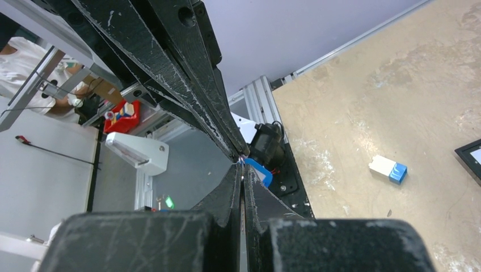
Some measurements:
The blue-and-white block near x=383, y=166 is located 43.1 cm from the end effector's fingertips.
